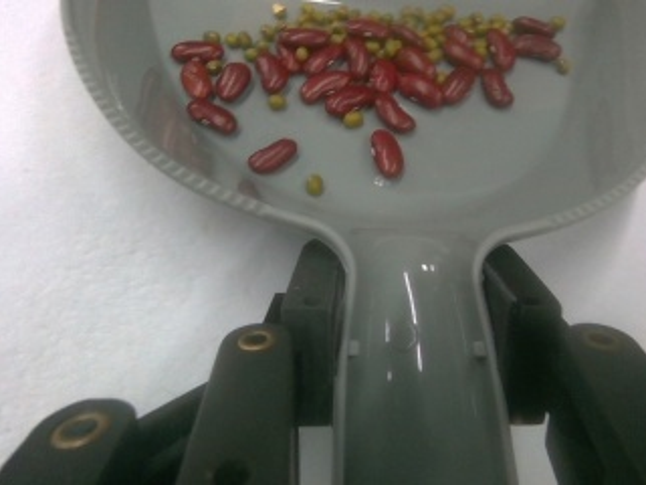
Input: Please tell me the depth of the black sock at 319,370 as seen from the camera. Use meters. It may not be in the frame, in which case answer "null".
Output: null
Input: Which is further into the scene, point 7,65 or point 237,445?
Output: point 7,65
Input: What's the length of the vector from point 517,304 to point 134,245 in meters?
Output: 0.098
